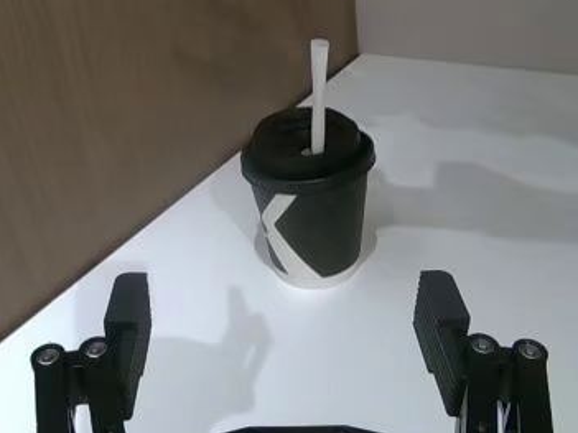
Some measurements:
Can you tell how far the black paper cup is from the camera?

41.4 centimetres

